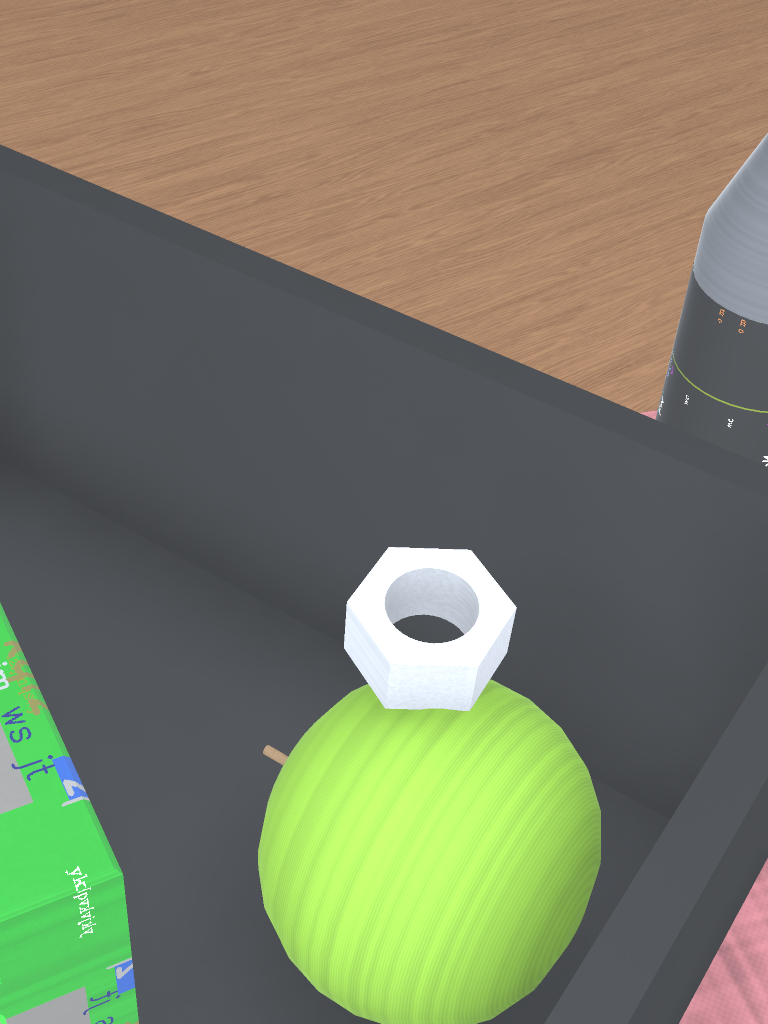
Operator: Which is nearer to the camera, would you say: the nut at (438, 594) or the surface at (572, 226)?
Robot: The nut at (438, 594) is in front.
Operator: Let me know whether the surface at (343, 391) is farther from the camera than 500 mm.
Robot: No.
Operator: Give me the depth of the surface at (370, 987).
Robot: I'd estimate 296 mm.
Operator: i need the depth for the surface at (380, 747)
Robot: I'd estimate 300 mm.
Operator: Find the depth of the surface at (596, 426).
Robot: The depth is 326 mm.
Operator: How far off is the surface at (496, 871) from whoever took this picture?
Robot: Somewhere near 288 mm.
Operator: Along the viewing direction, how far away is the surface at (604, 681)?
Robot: That's 371 mm.
